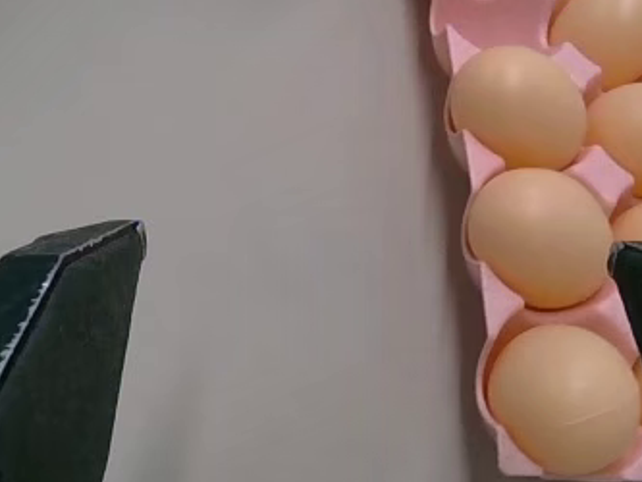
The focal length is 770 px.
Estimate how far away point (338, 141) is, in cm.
26.6
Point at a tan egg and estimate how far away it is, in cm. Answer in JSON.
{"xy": [538, 226], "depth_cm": 21.3}
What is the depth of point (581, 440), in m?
0.191
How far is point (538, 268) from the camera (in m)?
0.213
